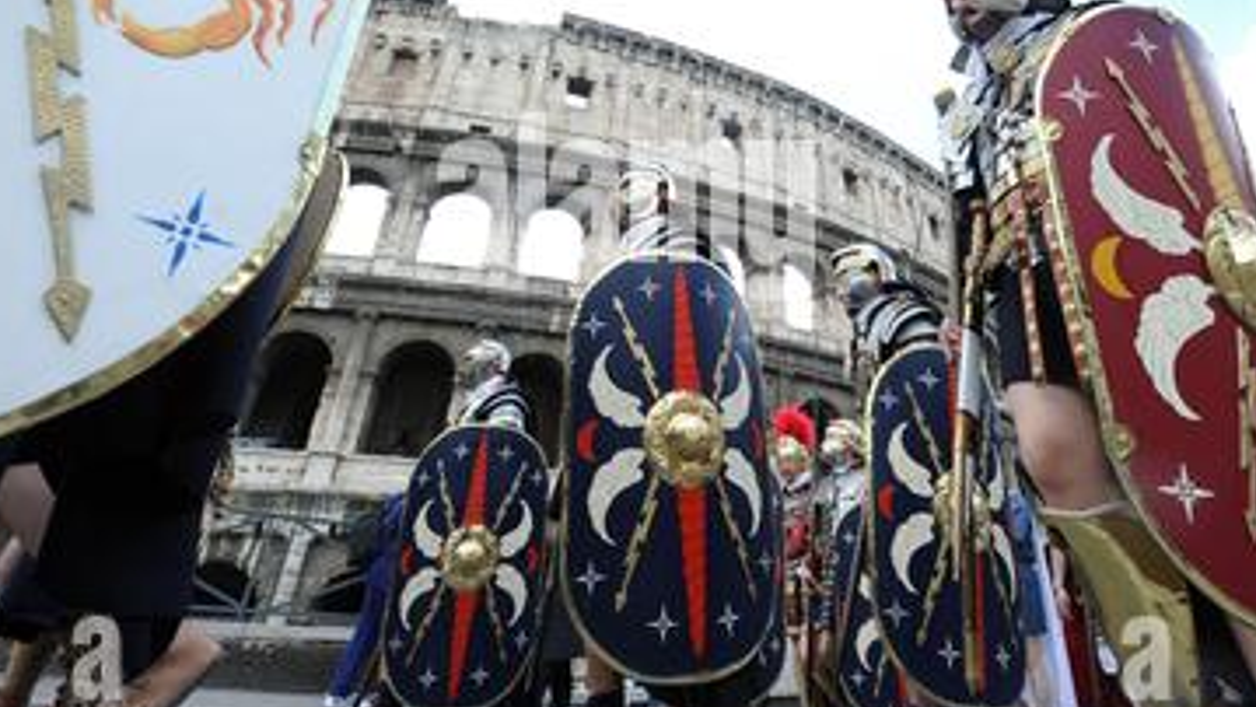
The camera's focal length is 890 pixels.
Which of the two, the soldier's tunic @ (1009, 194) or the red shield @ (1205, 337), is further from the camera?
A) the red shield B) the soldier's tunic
B)
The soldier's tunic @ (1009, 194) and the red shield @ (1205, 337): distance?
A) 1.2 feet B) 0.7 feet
A)
